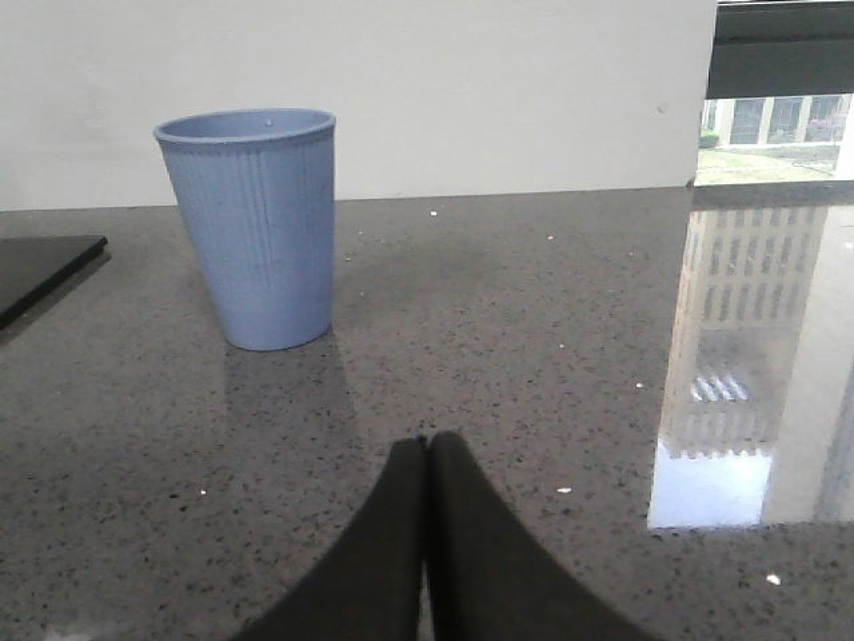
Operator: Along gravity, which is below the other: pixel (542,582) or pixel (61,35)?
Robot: Pixel (542,582).
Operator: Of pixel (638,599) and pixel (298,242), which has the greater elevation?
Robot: Pixel (298,242).
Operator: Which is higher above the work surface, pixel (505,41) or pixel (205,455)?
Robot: Pixel (505,41).
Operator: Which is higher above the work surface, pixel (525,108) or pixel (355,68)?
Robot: Pixel (355,68).
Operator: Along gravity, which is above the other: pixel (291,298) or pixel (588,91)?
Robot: Pixel (588,91).
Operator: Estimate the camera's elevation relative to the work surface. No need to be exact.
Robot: 16 cm.
